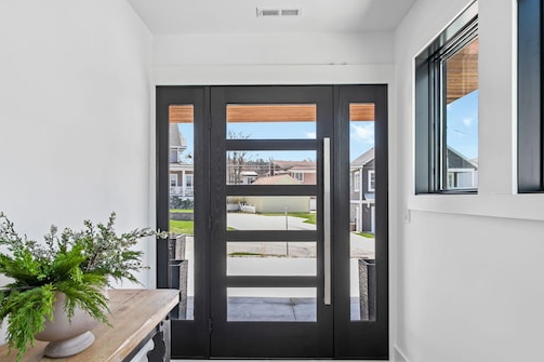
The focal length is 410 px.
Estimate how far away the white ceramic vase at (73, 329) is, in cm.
119.0
